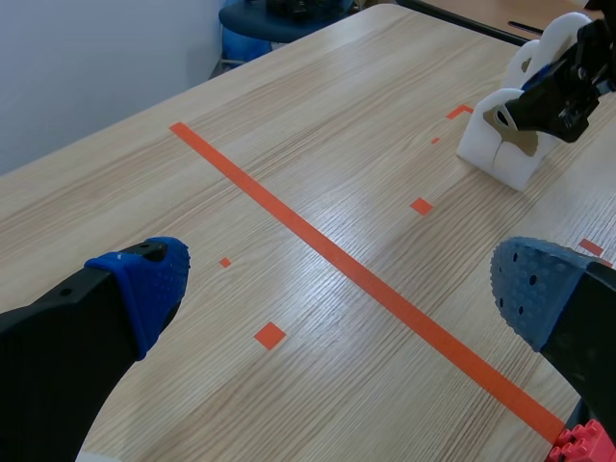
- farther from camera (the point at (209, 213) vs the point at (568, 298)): The point at (209, 213)
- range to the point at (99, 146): 49 cm
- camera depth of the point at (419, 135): 49 cm
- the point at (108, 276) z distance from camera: 8 cm
